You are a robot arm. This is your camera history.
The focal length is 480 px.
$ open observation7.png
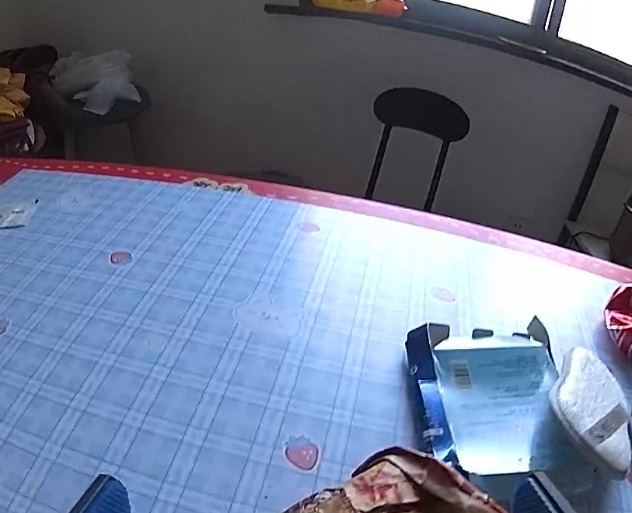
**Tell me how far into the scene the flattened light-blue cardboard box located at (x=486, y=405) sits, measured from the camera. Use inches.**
13.6 in.

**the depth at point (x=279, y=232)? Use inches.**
22.1 in.

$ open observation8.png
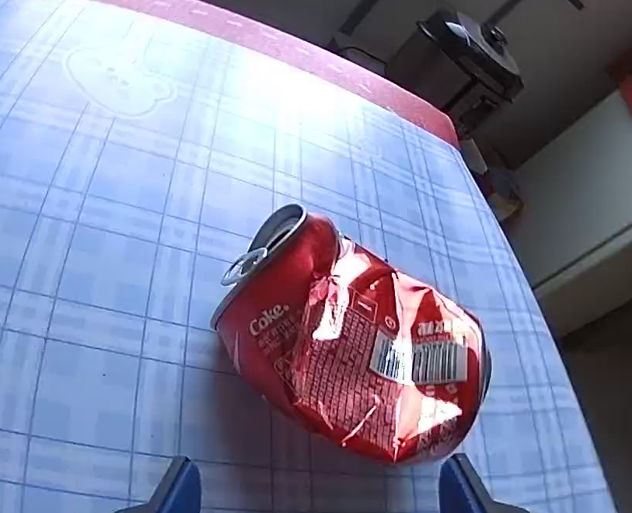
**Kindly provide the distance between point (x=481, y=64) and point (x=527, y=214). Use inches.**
29.6 in.

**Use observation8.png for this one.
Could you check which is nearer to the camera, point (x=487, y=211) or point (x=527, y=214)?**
Point (x=487, y=211).

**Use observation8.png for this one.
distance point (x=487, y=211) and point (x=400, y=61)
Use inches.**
31.7 in.

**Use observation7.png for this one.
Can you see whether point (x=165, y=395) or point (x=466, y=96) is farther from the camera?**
Point (x=466, y=96).

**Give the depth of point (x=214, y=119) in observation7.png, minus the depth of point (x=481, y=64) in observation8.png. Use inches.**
17.7 in.

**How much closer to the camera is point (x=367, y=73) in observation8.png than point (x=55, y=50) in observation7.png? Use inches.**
30.5 in.

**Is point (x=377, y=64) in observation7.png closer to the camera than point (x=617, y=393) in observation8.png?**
Yes.

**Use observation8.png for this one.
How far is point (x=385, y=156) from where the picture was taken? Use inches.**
11.9 in.

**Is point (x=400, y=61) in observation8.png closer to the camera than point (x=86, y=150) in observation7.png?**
Yes.

